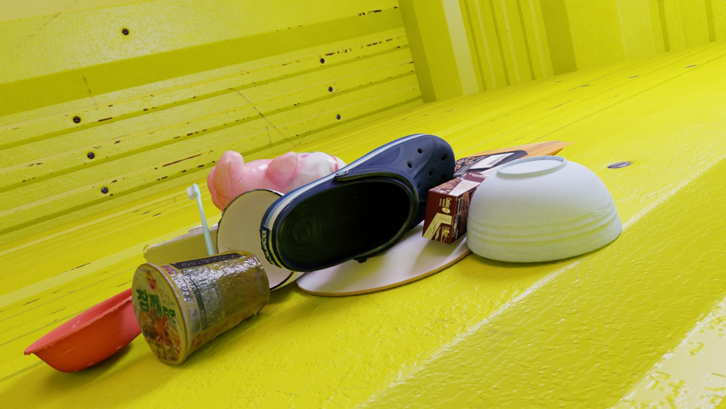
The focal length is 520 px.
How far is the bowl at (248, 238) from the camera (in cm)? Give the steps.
Edges: (270, 189), (270, 290)
Real size ≈ 11.6 cm
Size in pixels = 290 − 189 = 101 px
Distance = focal length × real size ÷ size in pixels = 520 × 11.6 ÷ 101 = 59.7 cm
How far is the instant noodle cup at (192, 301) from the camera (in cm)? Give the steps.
Edges: (131, 298), (269, 298)
Real size ≈ 13.7 cm
Size in pixels = 269 − 131 = 138 px
Distance = focal length × real size ÷ size in pixels = 520 × 13.7 ÷ 138 = 51.6 cm
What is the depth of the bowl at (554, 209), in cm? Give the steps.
Edges: (467, 217), (620, 217)
Real size ≈ 15.4 cm
Size in pixels = 620 − 467 = 153 px
Distance = focal length × real size ÷ size in pixels = 520 × 15.4 ÷ 153 = 52.3 cm
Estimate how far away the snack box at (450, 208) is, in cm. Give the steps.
Edges: (472, 172), (445, 243)
Real size ≈ 8.7 cm
Size in pixels = √((472 − 445)² + (243 − 172)²) = 76 px
Distance = focal length × real size ÷ size in pixels = 520 × 8.7 ÷ 76 = 59.5 cm
